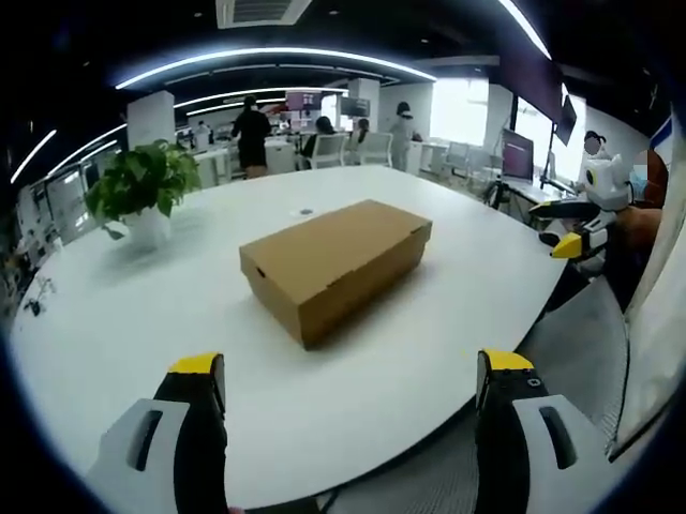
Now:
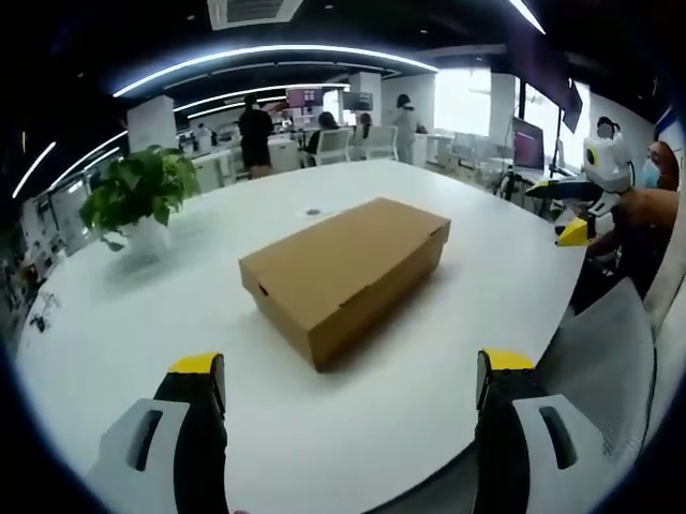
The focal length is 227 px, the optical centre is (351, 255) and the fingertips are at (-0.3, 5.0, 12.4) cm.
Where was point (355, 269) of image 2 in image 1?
[341, 258]
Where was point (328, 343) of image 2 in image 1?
[315, 322]
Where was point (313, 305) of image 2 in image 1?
[304, 284]
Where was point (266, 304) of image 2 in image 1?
[261, 287]
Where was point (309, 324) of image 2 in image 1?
[300, 300]
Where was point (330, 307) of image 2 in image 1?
[319, 287]
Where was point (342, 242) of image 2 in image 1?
[331, 236]
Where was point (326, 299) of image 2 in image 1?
[315, 279]
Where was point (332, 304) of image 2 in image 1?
[321, 284]
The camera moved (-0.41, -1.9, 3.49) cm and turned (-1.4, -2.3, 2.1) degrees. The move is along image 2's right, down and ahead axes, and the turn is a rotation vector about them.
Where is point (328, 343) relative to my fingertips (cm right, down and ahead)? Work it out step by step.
Same point in image 1: (315, 322)
Lens distortion: too large to triangulate
Estimated depth: about 22.0 cm
Right of the camera: about -2.3 cm
Down from the camera: about 9.0 cm
From the fingertips = (right, down, depth) - fingertips = (-2.3, 9.0, 22.0) - (-0.3, 5.0, 12.4) = (-2.0, 4.0, 9.6) cm
If I closed now, would that point be between the fingertips? no
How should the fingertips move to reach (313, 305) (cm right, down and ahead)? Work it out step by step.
Same point in image 1: (304, 284)
Lens distortion: small
Corrected for the turn = (304, 284) rotated by (1.4, 2.3, -2.1) degrees = (315, 280)
Disparity in y = 280 - 305 = -25 px
Pixels from centre = 280 - 255 = 25 px
Depth = (focal length * move down - pixels from centre * move ahead) / disparity = (227 * (-1.9) - 25 * 3.49) / (-25) = (-431.3 - 87.25) / (-25) = -518.55 / (-25) = 20.7 cm
Right of the camera: about -3.6 cm
Down from the camera: about 4.7 cm
From the fingertips = (right, down, depth) - fingertips = (-3.6, 4.7, 20.7) - (-0.3, 5.0, 12.4) = (-3.3, -0.3, 8.3) cm
If I closed now, would that point be between the fingertips? no
